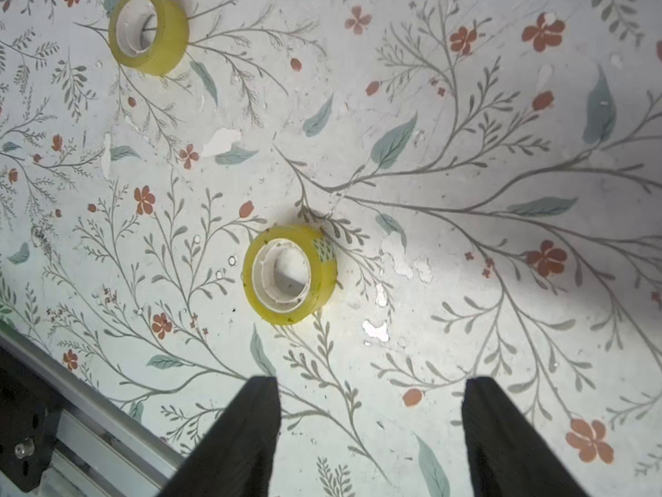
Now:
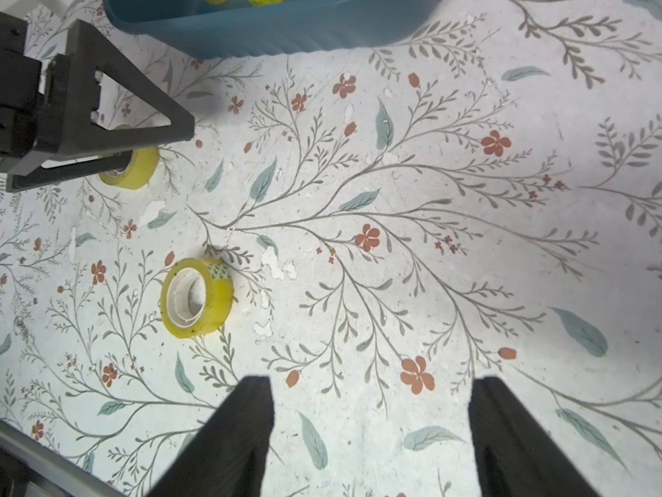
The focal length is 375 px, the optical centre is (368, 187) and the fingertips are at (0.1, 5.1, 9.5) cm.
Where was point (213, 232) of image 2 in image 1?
[312, 192]
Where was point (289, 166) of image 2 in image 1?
[436, 131]
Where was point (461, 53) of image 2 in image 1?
out of view
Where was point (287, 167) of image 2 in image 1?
[433, 132]
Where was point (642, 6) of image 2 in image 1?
out of view
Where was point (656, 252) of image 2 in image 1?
out of view
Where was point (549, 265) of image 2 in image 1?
out of view
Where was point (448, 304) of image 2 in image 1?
[654, 372]
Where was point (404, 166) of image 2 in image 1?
[624, 176]
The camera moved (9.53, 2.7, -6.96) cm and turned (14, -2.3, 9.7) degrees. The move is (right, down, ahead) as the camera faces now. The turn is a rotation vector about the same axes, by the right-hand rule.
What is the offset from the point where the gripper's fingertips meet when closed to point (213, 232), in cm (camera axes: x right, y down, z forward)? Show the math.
Same point in image 1: (312, 192)
Lens distortion: small
Without the rotation = (312, 192) rotated by (-14, 2.3, -9.7) degrees = (335, 294)
Parallax in x = 335 - 213 = 122 px
Pixels from centre = 335 - 368 = -33 px
Depth = (focal length * move right - pixels from centre * move ahead) / parallax = (375 * 9.53 - (-33) * (-6.96)) / 122 = (3573.75 - 229.68) / 122 = 3344.07 / 122 = 27.4 cm
Right of the camera: about -11.3 cm
Down from the camera: about 3.1 cm
Offset = (right, down, depth) - fingertips = (-11.3, 3.1, 27.4) - (0.1, 5.1, 9.5) = (-11.4, -2.0, 17.9) cm
Would closing now pinch that exact spot? no
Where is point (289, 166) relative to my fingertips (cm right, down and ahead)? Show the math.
Same point in image 1: (436, 131)
Lens distortion: small
Without the rotation = (436, 131) rotated by (-14, 2.3, -9.7) degrees = (448, 211)
Parallax in x = 448 - 289 = 159 px
Pixels from centre = 448 - 368 = 80 px
Depth = (focal length * move right - pixels from centre * move ahead) / parallax = (375 * 9.53 - 80 * (-6.96)) / 159 = (3573.75 - (-556.8)) / 159 = 4130.55 / 159 = 26.0 cm
Right of the camera = (x - centre x) * depth / focal length = (289 - 368) * 26.0 / 375 = -5.5 cm
Down from the camera = (y - centre y) * depth / focal length = (166 - 187) * 26.0 / 375 = -1.5 cm
Offset = (right, down, depth) - fingertips = (-5.5, -1.5, 26.0) - (0.1, 5.1, 9.5) = (-5.6, -6.6, 16.5) cm
Would closing now pinch that exact spot? no
